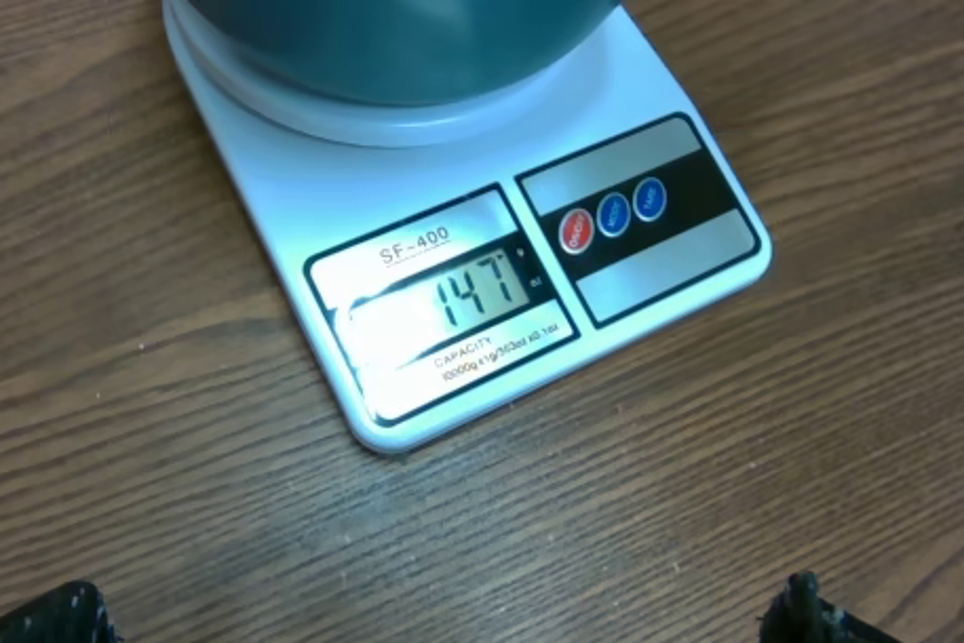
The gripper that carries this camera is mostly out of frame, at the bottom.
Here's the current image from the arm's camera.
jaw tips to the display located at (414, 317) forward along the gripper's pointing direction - 4.7 inches
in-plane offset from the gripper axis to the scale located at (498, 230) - right 0.6 inches and up 0.8 inches
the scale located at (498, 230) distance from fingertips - 5.7 inches
